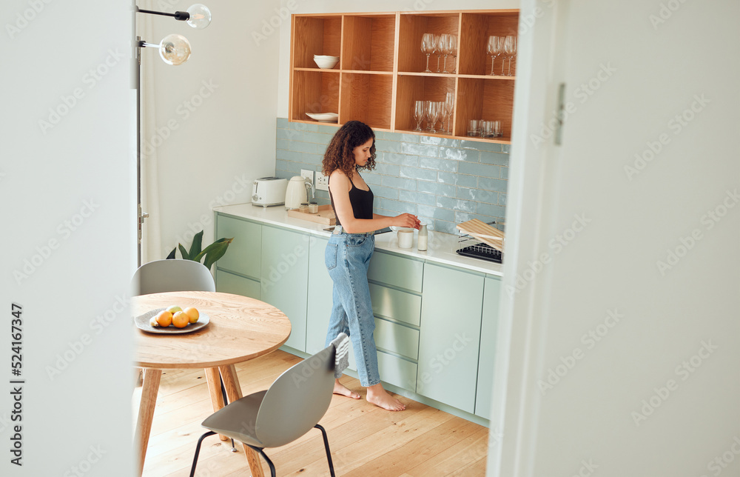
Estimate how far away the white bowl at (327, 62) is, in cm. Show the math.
Opposite edges: (313, 59), (339, 60)
Physical size ≈ 16.9 cm
Size in pixels = √((339 - 313)² + (60 - 59)²) = 26 px
Focal length ≈ 640 px
Depth = focal length × physical size / size in pixels = 640 × 16.9 / 26 = 416.0 cm
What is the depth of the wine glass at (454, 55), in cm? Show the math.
Opposite edges: (454, 34), (452, 73)
Physical size ≈ 22.2 cm
Size in pixels = √((454 - 452)² + (73 - 34)²) = 39 px
Depth = focal length × physical size / size in pixels = 640 × 22.2 / 39 = 364.3 cm
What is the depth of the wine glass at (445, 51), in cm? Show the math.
Opposite edges: (446, 33), (446, 73)
Physical size ≈ 22.3 cm
Size in pixels = 73 - 33 = 40 px
Depth = focal length × physical size / size in pixels = 640 × 22.3 / 40 = 356.8 cm
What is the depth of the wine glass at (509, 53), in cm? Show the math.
Opposite edges: (509, 35), (509, 75)
Physical size ≈ 21.8 cm
Size in pixels = 75 - 35 = 40 px
Depth = focal length × physical size / size in pixels = 640 × 21.8 / 40 = 348.8 cm
